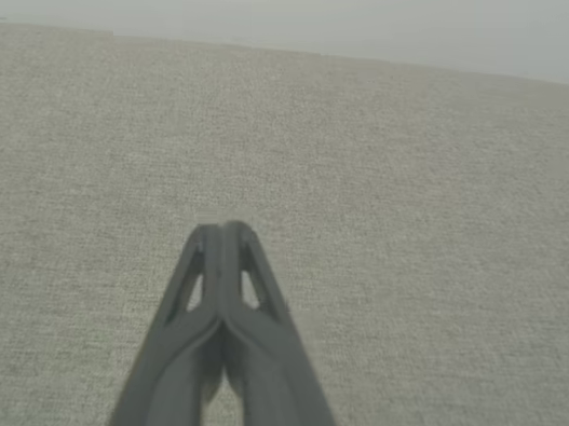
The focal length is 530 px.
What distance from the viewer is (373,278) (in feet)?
0.834

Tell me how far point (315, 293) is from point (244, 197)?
7.0 centimetres

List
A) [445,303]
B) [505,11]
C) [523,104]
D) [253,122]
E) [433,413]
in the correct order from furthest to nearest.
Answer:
1. [505,11]
2. [523,104]
3. [253,122]
4. [445,303]
5. [433,413]

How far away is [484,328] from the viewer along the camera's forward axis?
244 millimetres

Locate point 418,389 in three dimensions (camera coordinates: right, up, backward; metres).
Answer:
(0.053, -0.071, -0.218)

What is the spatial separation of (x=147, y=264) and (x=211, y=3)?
0.438 meters

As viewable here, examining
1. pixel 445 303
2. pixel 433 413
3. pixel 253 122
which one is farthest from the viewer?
pixel 253 122

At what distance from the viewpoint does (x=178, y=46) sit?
0.432 meters

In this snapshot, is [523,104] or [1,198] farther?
[523,104]

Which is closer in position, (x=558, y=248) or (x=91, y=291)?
(x=91, y=291)

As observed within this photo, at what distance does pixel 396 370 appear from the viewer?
22.2cm

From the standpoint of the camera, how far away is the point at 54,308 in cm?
21.4

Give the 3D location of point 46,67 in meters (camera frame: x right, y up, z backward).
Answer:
(-0.171, 0.105, -0.367)

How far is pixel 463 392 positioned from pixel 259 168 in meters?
0.155

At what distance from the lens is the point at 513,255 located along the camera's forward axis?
11.05 inches

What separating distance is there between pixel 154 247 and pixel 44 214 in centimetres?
5.8

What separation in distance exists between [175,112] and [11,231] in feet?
0.444

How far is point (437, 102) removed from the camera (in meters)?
0.405

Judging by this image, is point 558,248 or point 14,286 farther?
point 558,248

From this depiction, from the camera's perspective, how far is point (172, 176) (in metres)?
0.287

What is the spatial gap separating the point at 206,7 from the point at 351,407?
50.5 cm

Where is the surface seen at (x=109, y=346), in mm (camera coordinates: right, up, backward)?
(-69, -53, -207)

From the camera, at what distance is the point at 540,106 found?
430 mm
